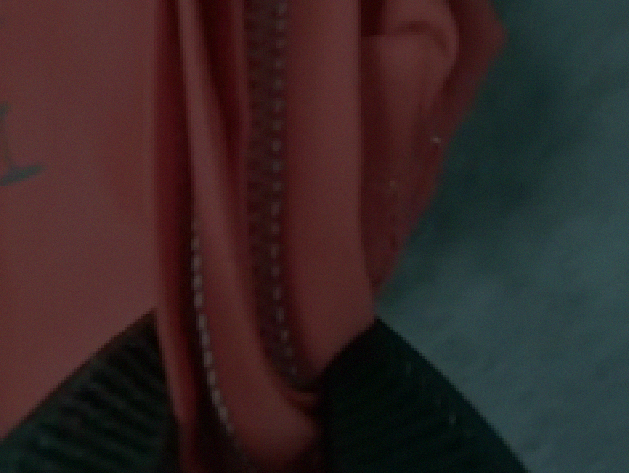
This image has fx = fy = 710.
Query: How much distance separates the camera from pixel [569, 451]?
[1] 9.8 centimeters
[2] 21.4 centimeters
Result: [2] 21.4 centimeters
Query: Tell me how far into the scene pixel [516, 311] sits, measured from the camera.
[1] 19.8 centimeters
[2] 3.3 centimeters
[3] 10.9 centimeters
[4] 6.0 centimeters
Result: [1] 19.8 centimeters
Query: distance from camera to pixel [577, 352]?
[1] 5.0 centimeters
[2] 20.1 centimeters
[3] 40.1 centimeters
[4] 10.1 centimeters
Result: [2] 20.1 centimeters
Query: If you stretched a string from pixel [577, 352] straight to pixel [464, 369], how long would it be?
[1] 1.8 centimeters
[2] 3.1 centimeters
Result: [2] 3.1 centimeters
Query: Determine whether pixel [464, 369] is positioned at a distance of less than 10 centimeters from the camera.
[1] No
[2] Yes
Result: [1] No
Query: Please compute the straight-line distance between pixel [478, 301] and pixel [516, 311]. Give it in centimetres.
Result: 1.0 centimeters
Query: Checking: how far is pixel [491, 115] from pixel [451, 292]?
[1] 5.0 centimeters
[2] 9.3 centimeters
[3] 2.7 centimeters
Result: [1] 5.0 centimeters
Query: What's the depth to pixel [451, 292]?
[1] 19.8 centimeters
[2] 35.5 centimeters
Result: [1] 19.8 centimeters
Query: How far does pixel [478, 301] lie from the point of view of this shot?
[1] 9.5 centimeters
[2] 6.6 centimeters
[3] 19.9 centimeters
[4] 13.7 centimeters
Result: [3] 19.9 centimeters
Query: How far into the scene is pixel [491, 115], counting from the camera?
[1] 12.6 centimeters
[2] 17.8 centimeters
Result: [2] 17.8 centimeters
